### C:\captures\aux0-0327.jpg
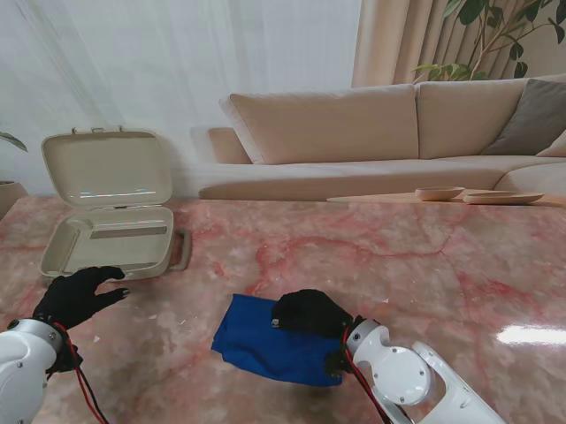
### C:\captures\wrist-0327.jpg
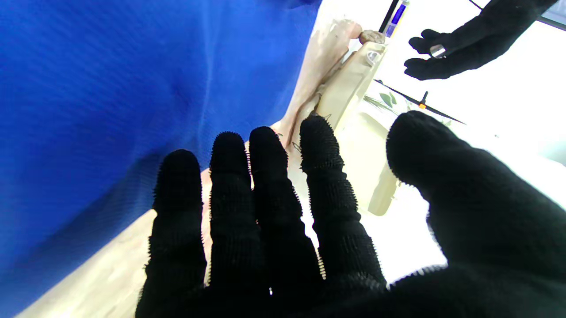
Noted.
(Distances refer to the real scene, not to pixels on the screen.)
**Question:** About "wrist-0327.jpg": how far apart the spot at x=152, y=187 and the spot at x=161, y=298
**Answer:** 2.7 in

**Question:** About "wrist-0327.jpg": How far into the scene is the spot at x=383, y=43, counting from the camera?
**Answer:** 20.5 in

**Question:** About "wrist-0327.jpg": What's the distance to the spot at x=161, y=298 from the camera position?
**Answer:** 3.0 in

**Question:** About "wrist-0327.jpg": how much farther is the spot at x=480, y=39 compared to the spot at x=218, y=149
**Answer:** 7.2 in

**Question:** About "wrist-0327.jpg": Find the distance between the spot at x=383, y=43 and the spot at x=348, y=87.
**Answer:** 7.7 in

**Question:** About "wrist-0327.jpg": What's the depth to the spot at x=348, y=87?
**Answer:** 16.3 in

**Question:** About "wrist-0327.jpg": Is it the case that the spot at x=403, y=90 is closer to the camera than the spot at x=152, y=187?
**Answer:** No

